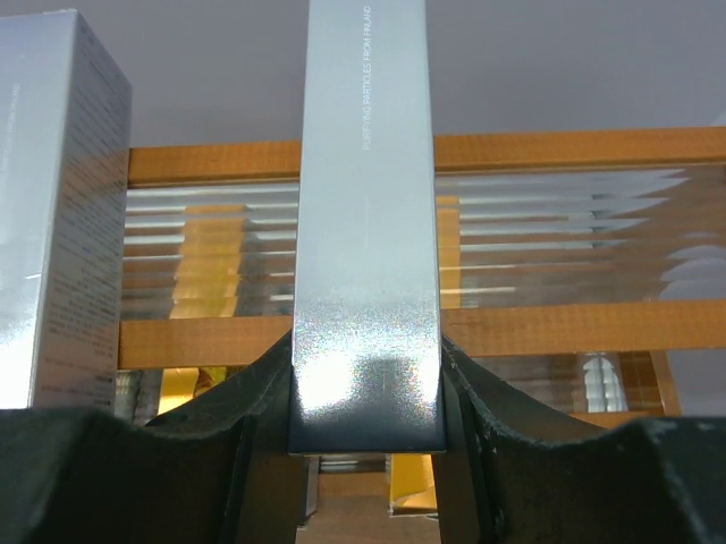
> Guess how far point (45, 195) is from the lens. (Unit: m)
roughly 0.149m
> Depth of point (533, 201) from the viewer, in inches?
roughly 8.2in
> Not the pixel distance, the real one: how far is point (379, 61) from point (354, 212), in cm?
roughly 5.1cm
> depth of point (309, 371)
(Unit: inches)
roughly 4.4in
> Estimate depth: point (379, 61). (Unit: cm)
roughly 13.6cm
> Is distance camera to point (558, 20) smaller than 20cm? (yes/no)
no
